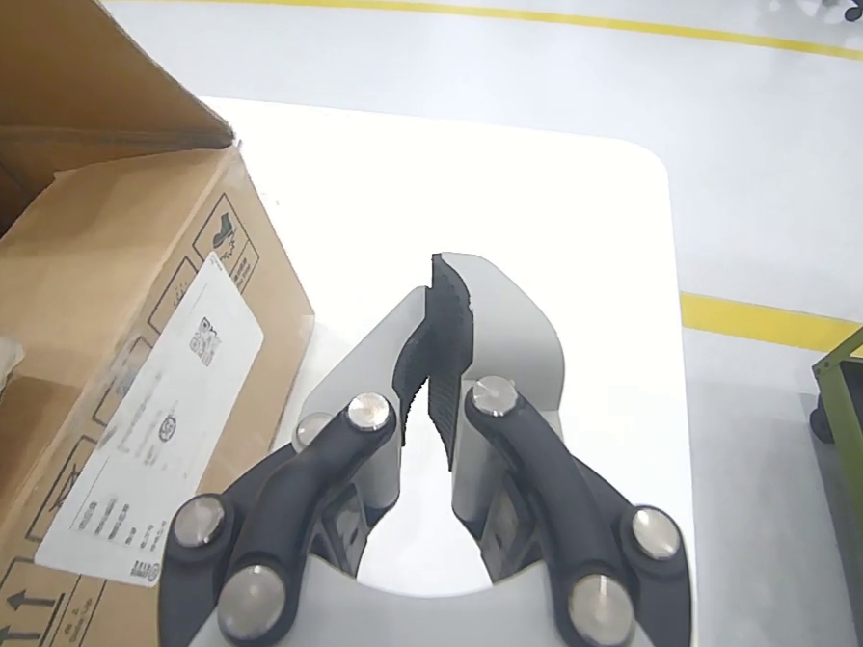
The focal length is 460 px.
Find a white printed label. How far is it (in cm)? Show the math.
Location: (151, 454)
Edges: (90, 576), (242, 299)
Apparent size = √((242 - 90)² + (576 - 299)²) = 316 px
Real size ≈ 13.4 cm
Depth = focal length · real size / apparent size = 460 · 13.4 / 316 = 19.5 cm
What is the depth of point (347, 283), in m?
0.37
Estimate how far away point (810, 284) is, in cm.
106.5
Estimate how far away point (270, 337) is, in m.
0.28
